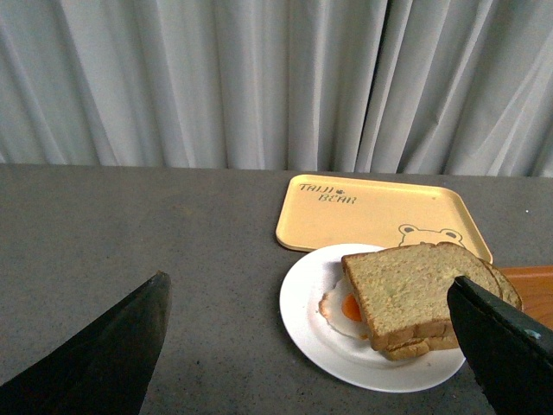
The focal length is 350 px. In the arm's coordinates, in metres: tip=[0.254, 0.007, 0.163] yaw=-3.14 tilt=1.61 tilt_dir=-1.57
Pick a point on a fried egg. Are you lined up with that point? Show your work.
Fried egg: pixel (345, 305)
Where the gripper would land if lowered vertically: below the picture
Gap right in the picture ≈ 0.076 m
Gap up in the picture ≈ 0.214 m
Picture right, in the arm's axes = (cos(yaw), sin(yaw)) = (cos(-3.14), sin(-3.14)) = (-1.000, -0.002)
Picture up, in the arm's axes = (-sin(yaw), cos(yaw)) = (0.002, -1.000)
Move = gap right · picture right + gap up · picture up = 0.076 · (-1.000, -0.002) + 0.214 · (0.002, -1.000) = (-0.076, -0.214) m
Goal = tip + move = (0.254, 0.007) + (-0.076, -0.214) = (0.178, -0.207) m
Length of the move = √((-0.076)² + (-0.214)²) = 0.227 m
Lined up (within 0.02 m)? 0.227 ≥ 0.02, so no
